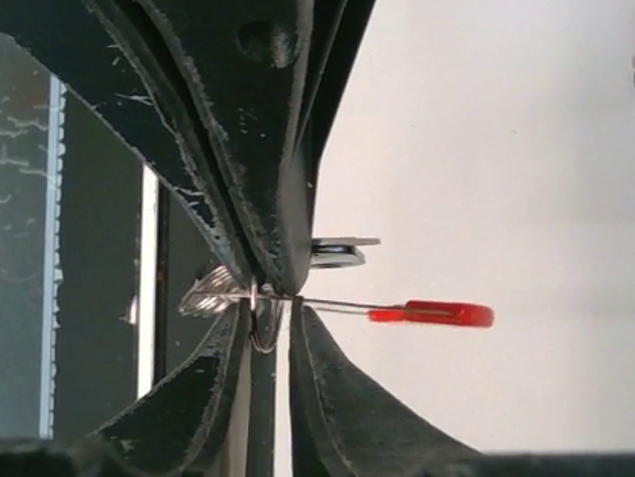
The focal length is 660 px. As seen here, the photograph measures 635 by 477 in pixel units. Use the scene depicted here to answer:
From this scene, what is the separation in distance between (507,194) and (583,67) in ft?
0.314

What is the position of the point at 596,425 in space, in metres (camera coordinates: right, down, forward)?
(0.175, 0.118, 0.425)

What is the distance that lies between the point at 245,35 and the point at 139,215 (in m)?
0.385

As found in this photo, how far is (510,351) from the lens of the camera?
1.413 feet

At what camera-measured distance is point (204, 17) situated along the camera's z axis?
72mm

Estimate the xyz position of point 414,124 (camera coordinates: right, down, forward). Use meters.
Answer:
(0.064, -0.076, 0.443)

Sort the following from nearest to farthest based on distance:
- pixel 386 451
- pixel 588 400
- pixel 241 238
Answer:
pixel 386 451, pixel 241 238, pixel 588 400

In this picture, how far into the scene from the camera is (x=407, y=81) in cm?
44.5

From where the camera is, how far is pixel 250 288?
0.470 ft

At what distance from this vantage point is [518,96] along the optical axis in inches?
17.27

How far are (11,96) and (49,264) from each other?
12.3cm

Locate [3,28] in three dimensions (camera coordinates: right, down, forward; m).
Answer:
(-0.039, -0.026, 0.079)

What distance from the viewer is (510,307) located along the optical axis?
17.01 inches

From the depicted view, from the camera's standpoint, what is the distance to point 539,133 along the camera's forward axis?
1.433 ft

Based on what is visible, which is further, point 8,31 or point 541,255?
point 541,255

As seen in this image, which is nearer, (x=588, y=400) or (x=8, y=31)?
(x=8, y=31)

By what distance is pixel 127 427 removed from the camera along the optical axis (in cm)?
7.9

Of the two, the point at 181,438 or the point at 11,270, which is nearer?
the point at 181,438

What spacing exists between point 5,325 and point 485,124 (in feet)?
1.164

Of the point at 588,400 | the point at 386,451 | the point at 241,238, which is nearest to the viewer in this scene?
the point at 386,451

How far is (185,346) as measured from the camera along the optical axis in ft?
1.439

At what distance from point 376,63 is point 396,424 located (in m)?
0.392

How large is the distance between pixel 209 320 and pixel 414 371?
0.140m
